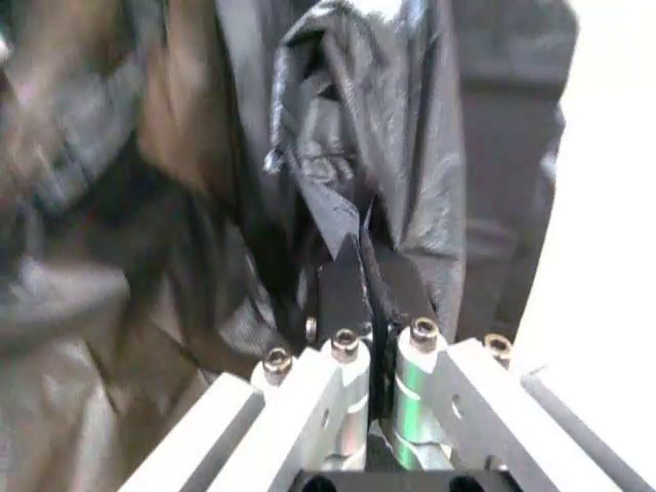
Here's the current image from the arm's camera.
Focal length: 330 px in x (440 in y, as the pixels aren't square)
When the spot at <596, 76> and the spot at <556, 263> are compared by distance to the camera, the closer is the spot at <596, 76>.
When the spot at <581, 175> and the spot at <518, 74> are compared by distance to the camera, the closer is the spot at <518, 74>.
In camera coordinates, the spot at <608, 91> has a depth of 219 millimetres.
